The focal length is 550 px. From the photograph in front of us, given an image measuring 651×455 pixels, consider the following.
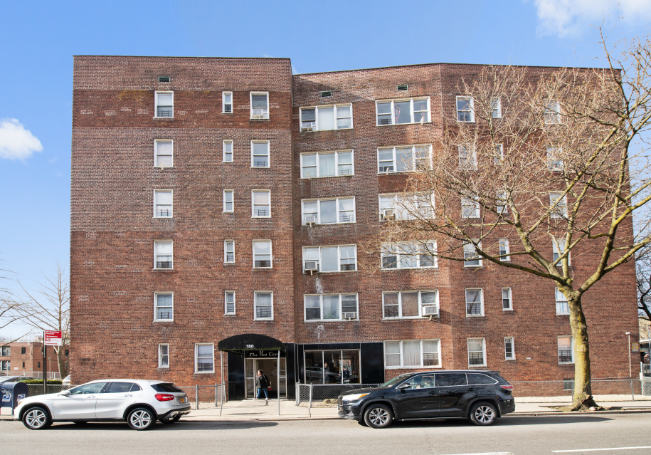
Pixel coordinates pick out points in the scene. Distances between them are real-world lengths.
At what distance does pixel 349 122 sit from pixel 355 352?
38.7 ft

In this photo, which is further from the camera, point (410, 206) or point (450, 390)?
point (410, 206)

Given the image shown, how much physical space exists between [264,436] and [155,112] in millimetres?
18770

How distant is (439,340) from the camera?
26375 mm

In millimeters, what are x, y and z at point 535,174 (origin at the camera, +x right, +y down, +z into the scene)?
(7149, -1793, 18703)

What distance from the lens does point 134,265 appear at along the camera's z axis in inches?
1029

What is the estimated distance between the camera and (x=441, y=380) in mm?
15711

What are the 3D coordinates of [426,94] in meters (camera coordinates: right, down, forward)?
(5.21, -6.86, 28.33)

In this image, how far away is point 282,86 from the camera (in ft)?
91.9

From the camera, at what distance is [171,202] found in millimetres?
26797

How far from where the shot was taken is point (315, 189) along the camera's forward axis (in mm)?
28078

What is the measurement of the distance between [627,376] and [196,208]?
22.1 metres

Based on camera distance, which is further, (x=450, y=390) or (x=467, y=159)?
(x=467, y=159)

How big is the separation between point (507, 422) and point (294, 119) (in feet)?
61.2

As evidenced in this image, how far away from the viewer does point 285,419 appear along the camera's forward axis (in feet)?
60.1

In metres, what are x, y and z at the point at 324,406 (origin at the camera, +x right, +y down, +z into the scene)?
(-0.06, 7.26, 22.23)

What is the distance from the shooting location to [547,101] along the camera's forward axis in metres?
18.2

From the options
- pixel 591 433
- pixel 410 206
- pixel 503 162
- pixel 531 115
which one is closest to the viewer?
pixel 591 433

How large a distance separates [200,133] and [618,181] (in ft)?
61.7

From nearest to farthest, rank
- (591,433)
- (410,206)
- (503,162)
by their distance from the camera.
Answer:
(591,433), (503,162), (410,206)

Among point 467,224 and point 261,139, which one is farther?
point 261,139

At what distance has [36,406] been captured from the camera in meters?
15.5

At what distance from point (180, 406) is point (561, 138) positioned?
1430 centimetres
